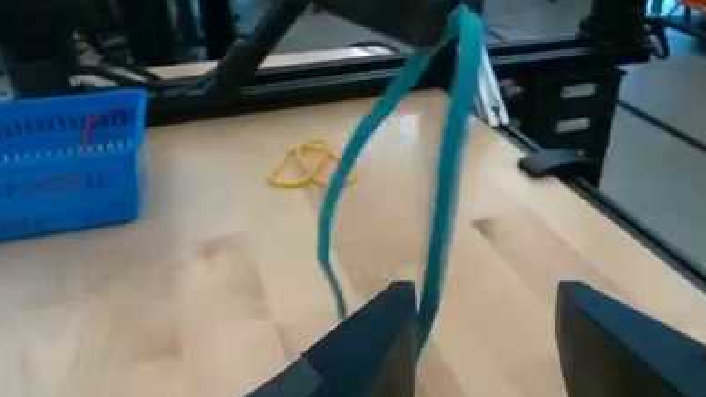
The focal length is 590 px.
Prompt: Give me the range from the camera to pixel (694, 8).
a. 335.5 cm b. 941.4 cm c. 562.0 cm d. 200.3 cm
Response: a

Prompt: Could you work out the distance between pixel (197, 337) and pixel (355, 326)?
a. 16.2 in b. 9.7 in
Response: b

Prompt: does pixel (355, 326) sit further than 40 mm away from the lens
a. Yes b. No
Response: a

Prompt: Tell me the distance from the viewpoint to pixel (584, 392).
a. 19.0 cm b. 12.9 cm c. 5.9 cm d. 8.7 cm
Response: d

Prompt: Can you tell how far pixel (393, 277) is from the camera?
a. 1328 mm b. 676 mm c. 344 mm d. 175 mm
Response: c

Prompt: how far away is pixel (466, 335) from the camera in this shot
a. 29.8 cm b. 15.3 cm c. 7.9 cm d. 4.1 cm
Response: a

